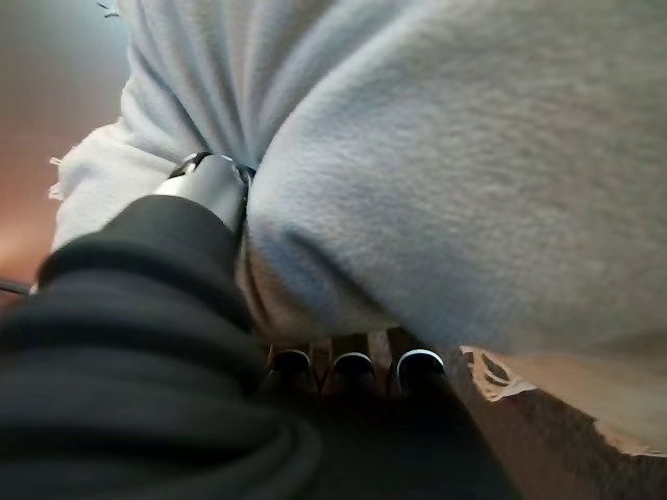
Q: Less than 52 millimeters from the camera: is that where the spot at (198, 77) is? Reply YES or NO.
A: NO
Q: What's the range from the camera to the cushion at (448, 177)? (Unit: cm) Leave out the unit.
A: 6.5
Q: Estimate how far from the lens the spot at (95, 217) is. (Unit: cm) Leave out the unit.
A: 10.2
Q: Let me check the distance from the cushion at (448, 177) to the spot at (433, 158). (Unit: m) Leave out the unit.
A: 0.005
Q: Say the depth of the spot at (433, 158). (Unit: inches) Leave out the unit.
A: 2.6
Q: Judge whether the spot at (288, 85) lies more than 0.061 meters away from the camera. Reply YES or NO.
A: YES
